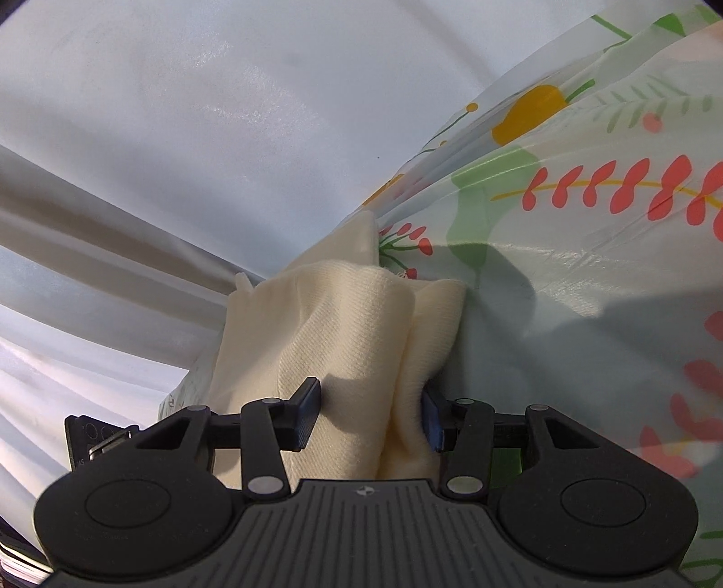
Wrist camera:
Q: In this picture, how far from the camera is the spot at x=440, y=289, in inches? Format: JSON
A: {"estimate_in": 6.0}
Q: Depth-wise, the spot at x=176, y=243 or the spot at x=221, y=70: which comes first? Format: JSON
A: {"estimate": "spot at x=221, y=70"}
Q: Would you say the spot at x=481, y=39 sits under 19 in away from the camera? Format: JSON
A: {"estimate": true}
